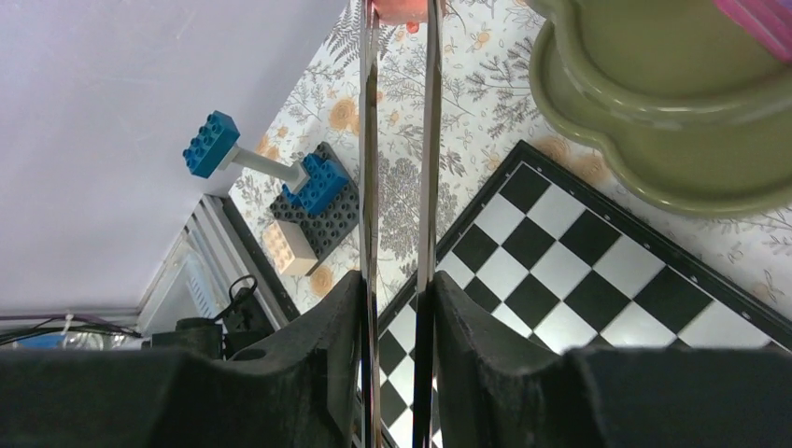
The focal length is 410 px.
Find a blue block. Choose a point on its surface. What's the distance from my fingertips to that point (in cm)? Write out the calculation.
Where the fingertips would meet: pixel (397, 278), depth ≈ 14.9 cm
Blue block: pixel (213, 142), depth ≈ 39.9 cm
Ahead = object depth - fingertip depth = 39.9 - 14.9 = 25.0 cm
Right of the fingertips ≈ -18.4 cm
Down from the fingertips ≈ -10.4 cm
Total distance = sqrt(ahead^2 + right^2 + down^2) = sqrt(25.0^2 + (-18.4)^2 + (-10.4)^2) = 32.7 cm
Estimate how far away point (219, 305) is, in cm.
62.2
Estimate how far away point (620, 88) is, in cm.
20.9
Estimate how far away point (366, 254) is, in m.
0.135
